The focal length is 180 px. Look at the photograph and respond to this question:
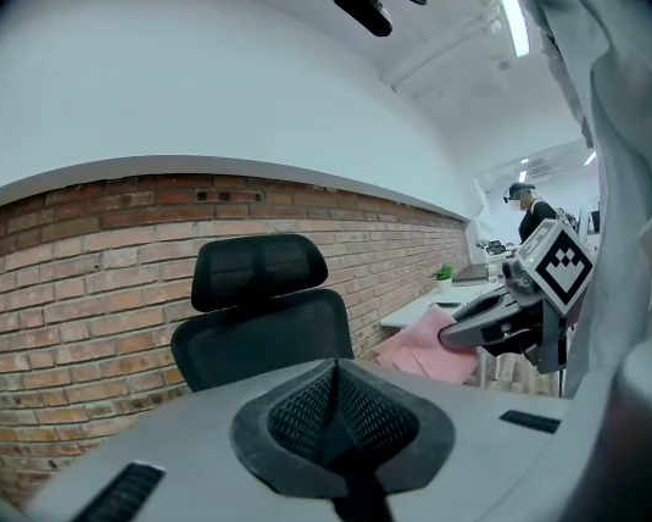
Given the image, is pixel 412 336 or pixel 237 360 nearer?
pixel 412 336

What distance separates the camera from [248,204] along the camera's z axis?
65.2cm

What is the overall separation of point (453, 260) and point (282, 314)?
2238 millimetres

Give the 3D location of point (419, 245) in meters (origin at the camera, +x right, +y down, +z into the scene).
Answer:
(0.782, -0.133, 1.422)

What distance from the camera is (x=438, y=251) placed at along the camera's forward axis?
166.6cm

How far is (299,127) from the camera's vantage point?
2.211 ft

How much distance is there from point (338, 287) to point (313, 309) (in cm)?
25.8

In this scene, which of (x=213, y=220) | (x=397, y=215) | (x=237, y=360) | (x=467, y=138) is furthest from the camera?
(x=467, y=138)

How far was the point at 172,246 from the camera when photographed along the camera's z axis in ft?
1.58

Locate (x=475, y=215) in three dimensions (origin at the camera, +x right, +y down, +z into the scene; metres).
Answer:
(2.542, -0.813, 2.549)

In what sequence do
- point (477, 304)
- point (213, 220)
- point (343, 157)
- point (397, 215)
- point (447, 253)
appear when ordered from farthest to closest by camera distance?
1. point (447, 253)
2. point (397, 215)
3. point (343, 157)
4. point (213, 220)
5. point (477, 304)

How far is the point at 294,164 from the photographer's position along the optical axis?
2.075 feet

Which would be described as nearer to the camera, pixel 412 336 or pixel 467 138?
pixel 412 336

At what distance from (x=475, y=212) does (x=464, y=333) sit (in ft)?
11.71

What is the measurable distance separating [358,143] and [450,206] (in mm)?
1424

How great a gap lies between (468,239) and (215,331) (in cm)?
352.3

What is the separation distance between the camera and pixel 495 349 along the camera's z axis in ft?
0.54

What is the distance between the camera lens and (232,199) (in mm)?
618

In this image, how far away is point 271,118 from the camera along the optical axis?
0.60 metres

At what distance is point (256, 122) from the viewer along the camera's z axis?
22.13 inches

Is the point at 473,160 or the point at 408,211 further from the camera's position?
the point at 473,160

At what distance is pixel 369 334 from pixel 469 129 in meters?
3.77

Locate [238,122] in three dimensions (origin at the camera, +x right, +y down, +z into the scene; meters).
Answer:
(-0.303, -0.475, 0.519)
